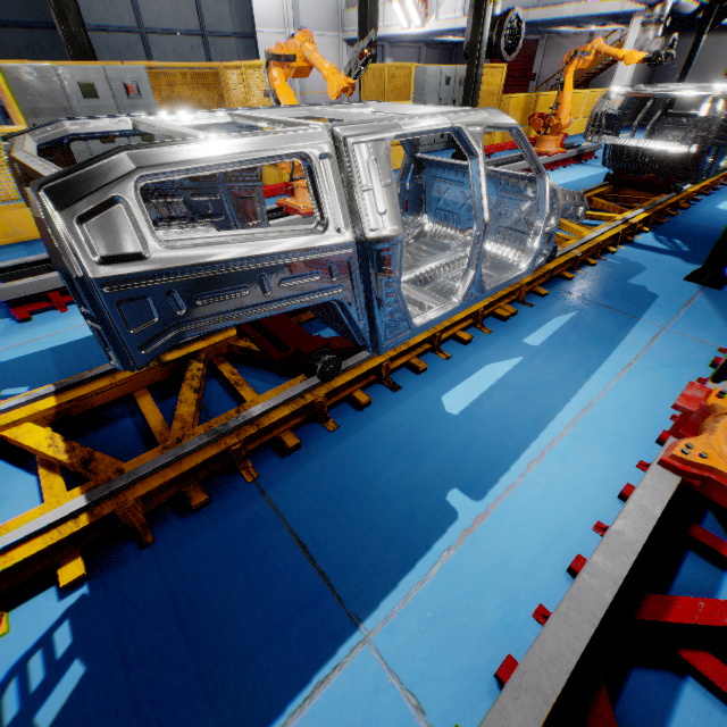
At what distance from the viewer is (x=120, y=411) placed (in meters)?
2.83

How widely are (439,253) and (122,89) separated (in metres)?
6.92

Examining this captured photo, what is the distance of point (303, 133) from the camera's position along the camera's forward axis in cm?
168

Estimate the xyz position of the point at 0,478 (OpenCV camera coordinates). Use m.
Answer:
(-2.36, 0.75, 2.37)

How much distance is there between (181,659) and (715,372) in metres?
2.83

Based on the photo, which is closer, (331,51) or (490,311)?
(490,311)

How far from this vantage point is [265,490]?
7.51 ft

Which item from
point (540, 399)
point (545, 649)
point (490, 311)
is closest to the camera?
point (545, 649)

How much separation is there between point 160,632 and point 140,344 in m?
1.37

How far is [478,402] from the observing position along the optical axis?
2883 mm

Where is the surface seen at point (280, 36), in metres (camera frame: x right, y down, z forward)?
(-5.12, -20.05, 22.31)

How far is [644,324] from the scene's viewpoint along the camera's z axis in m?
3.76

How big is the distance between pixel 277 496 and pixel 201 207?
237 cm

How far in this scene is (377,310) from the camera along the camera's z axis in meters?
2.28

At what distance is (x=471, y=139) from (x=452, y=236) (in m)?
2.13

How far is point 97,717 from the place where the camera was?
4.87 ft

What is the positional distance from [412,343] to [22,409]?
2925 mm

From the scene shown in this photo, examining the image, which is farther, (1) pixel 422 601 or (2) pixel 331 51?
(2) pixel 331 51

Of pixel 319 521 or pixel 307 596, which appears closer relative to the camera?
pixel 307 596

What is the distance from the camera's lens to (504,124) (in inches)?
101

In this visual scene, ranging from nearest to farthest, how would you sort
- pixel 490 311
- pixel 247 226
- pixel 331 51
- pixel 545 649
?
pixel 545 649, pixel 247 226, pixel 490 311, pixel 331 51

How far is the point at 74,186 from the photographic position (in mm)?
1189

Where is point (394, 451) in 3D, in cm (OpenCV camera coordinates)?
(22, 61, 252)
